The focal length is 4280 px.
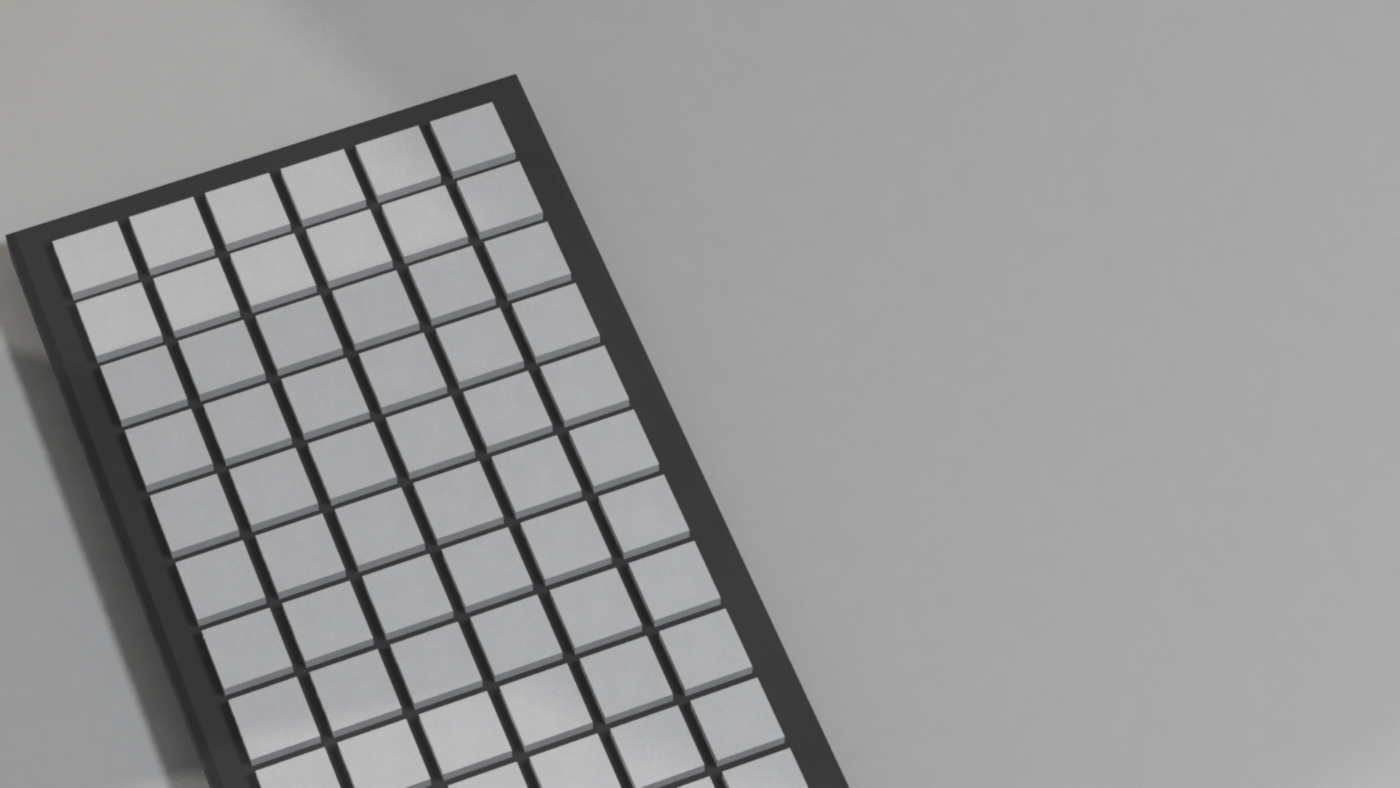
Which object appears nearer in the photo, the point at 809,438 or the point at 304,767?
the point at 304,767

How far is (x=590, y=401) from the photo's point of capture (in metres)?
0.990

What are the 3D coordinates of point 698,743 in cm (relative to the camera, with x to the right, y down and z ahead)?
(0.0, 7.7, 94.6)

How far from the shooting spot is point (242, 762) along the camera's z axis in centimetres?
94.3

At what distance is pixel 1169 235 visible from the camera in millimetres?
1036

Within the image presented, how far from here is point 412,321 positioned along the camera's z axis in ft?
3.289

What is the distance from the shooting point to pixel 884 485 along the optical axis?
3.274 ft

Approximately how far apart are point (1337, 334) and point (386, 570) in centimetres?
23.5

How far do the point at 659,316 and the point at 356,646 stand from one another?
0.396ft

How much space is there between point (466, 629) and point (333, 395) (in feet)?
0.226

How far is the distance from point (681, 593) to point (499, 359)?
0.076m

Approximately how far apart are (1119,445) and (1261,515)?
1.47 inches

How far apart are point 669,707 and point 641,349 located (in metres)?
0.096

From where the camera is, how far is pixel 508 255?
39.87 inches

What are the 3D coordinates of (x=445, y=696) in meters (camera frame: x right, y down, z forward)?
(-0.056, 0.067, 0.951)

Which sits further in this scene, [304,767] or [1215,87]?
[1215,87]

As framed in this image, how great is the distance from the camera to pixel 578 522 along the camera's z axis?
3.192ft

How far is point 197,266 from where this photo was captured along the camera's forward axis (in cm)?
101.1

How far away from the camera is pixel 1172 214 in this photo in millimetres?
1040

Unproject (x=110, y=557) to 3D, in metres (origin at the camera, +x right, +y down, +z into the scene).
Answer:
(-0.136, 0.038, 0.988)

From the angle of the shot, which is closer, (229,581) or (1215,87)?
(229,581)
